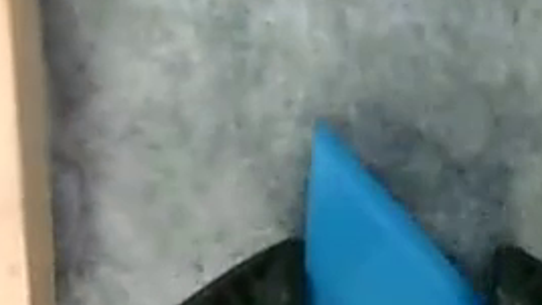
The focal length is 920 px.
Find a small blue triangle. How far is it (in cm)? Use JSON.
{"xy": [379, 297], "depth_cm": 11.5}
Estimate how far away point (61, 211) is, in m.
0.12
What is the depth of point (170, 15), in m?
0.11
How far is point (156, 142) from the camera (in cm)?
11.6
